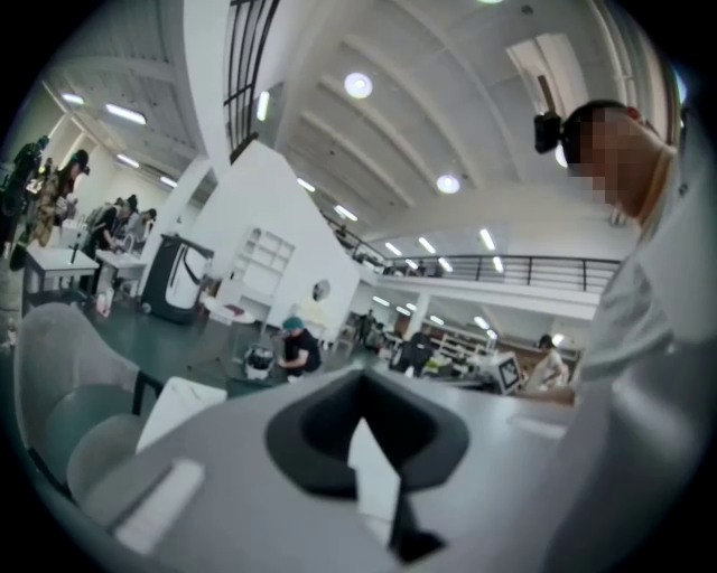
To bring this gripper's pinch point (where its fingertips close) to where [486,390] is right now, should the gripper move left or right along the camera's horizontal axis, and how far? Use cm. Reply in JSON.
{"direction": "right", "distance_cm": 22.7}

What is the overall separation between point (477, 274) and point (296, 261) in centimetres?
425.9

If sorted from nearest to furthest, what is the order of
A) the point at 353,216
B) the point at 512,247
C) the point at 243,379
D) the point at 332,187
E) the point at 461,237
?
the point at 243,379 < the point at 512,247 < the point at 461,237 < the point at 332,187 < the point at 353,216

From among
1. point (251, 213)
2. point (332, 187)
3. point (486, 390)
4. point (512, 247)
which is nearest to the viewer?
point (486, 390)

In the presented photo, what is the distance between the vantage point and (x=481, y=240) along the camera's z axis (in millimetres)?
5399

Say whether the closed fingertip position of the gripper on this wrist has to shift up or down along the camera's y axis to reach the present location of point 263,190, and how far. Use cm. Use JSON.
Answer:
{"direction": "up", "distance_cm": 201.7}

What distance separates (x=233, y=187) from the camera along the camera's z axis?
2.59 metres

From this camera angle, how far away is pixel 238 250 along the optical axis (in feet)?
9.09

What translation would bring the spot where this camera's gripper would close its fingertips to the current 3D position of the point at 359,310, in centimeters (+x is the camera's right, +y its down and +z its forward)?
(-8.6, 104.5, 741.5)

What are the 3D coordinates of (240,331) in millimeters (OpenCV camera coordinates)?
(-2014, 765, 2426)

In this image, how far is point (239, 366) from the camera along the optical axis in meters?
1.56

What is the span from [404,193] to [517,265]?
4.84 metres

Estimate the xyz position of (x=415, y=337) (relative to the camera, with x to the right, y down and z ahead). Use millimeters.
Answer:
(800, 758, 2370)

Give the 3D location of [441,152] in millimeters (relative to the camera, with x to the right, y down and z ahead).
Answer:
(2399, -3964, 3940)

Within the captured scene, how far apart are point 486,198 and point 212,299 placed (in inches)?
254.72

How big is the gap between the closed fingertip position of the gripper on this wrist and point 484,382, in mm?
288

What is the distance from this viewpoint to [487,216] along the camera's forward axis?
3.96 meters

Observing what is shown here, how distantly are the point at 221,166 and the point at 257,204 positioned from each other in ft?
3.30

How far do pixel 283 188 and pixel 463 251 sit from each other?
22.934 ft

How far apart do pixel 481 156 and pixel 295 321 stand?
5.89 metres

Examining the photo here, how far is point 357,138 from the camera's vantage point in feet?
14.70

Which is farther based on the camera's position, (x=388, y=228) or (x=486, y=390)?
(x=388, y=228)

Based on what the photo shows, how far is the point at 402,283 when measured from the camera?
5.37 m

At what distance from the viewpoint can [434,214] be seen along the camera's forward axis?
18.421 ft

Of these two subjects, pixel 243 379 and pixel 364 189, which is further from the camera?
pixel 364 189

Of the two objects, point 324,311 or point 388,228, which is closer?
point 324,311

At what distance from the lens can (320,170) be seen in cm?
630.3
